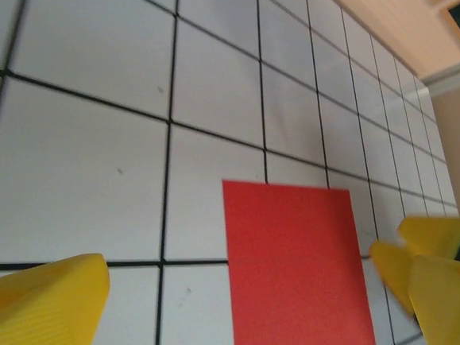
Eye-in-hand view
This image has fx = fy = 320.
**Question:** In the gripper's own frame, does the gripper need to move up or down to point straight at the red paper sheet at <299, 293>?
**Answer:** Move down.

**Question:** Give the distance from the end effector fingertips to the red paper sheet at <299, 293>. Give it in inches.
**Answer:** About 8.2 in straight-line.

